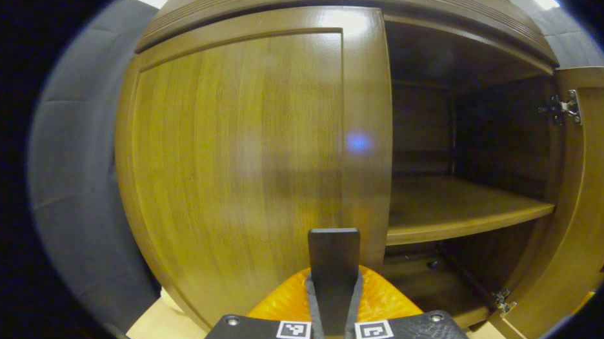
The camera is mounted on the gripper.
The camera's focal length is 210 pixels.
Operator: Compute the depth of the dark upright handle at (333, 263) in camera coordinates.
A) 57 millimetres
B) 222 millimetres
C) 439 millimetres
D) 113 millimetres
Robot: D
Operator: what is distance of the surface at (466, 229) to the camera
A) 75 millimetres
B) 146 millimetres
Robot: B
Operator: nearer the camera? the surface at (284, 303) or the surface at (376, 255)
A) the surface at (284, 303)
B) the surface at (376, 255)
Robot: A
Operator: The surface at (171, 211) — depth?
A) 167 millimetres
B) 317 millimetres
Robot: A
